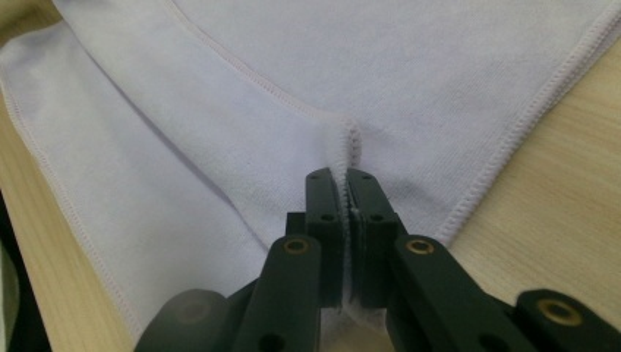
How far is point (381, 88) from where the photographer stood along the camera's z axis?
0.158m

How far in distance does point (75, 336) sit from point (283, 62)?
175mm

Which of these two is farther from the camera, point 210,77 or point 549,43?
point 210,77

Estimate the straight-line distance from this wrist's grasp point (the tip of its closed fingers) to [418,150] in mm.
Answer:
38

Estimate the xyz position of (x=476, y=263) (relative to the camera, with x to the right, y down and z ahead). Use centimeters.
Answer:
(5.9, 3.1, 11.2)

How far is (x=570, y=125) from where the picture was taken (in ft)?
0.401

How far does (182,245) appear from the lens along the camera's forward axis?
0.135 meters

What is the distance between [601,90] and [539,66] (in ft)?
0.076

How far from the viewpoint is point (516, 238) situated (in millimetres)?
124

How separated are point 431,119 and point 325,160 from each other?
48 mm

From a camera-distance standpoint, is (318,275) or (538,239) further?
(538,239)

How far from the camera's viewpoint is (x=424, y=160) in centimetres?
11.8

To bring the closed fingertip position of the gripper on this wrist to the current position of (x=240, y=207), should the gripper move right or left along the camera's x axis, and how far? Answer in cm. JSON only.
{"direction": "left", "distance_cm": 3.8}

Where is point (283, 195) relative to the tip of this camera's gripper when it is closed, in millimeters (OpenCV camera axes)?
(-19, 1, 14)

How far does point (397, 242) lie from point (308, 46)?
14.7 cm

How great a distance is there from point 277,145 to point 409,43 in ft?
0.296

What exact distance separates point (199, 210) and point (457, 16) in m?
0.168

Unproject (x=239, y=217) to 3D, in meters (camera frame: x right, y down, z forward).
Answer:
(-0.030, 0.018, 0.137)

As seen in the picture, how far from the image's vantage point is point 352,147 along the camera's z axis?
12.6 centimetres

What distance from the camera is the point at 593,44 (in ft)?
0.437

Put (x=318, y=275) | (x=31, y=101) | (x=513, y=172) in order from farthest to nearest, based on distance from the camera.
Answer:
(x=31, y=101), (x=513, y=172), (x=318, y=275)

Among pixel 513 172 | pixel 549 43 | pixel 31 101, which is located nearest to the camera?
pixel 513 172

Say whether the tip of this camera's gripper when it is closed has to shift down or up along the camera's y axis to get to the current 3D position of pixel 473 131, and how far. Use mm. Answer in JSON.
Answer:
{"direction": "up", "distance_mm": 24}

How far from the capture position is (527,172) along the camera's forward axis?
126 millimetres

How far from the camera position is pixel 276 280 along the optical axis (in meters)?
0.060

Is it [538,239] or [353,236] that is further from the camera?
[538,239]

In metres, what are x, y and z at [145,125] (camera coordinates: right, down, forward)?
(-0.097, -0.030, 0.188)
